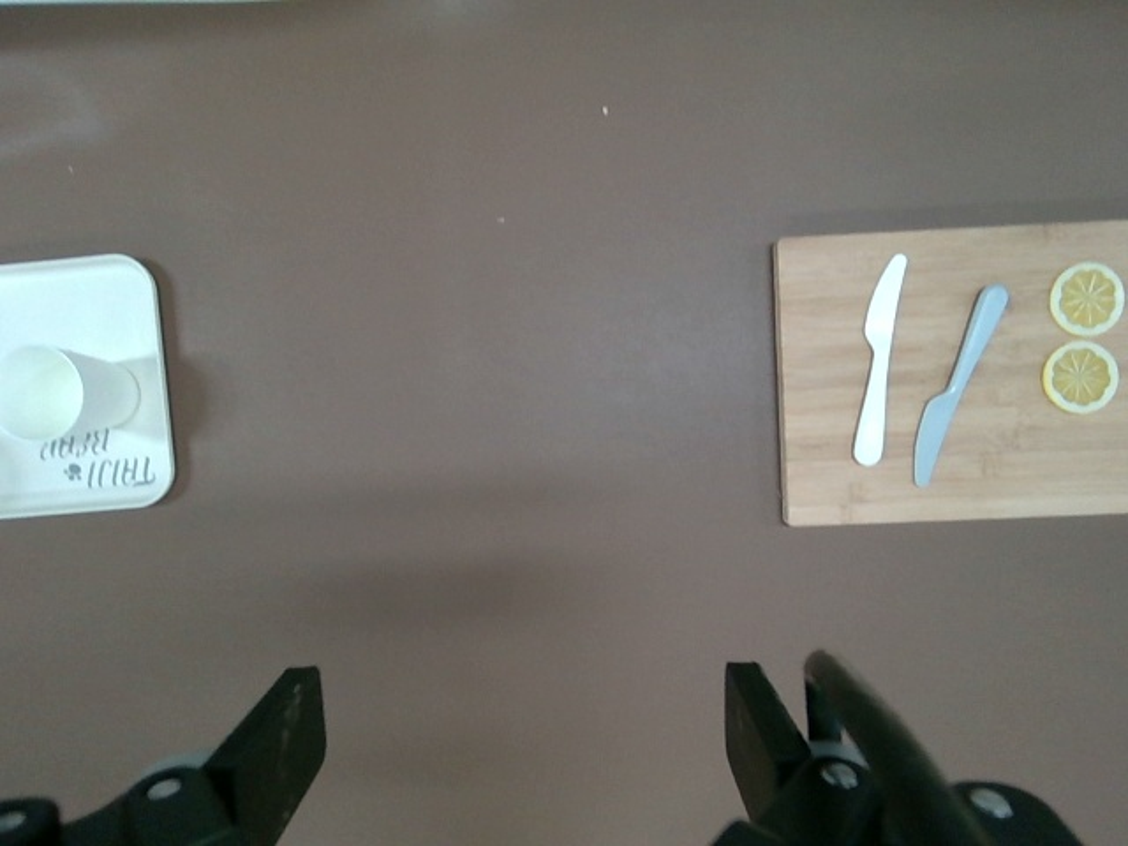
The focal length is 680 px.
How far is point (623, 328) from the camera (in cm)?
57.8
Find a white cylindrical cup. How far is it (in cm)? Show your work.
Pixel: (57, 392)
Edges: (69, 351), (69, 432)
Size in pixels = 432 - 351 = 81 px
Real size ~ 6.2 cm
Depth = focal length * real size / size in pixels = 680 * 6.2 / 81 = 52.0 cm
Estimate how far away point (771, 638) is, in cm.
57.9
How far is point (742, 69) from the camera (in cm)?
56.8
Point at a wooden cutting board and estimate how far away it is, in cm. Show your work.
Pixel: (1019, 457)
Edges: (949, 229), (961, 518)
Size in pixels = sqrt((961 - 949)**2 + (518 - 229)**2) = 289 px
Real size ~ 23.8 cm
Depth = focal length * real size / size in pixels = 680 * 23.8 / 289 = 56.0 cm
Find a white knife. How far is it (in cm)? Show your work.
Pixel: (887, 295)
Edges: (864, 464), (890, 259)
Size in pixels = sqrt((890 - 864)**2 + (464 - 259)**2) = 207 px
Real size ~ 16.9 cm
Depth = focal length * real size / size in pixels = 680 * 16.9 / 207 = 55.5 cm
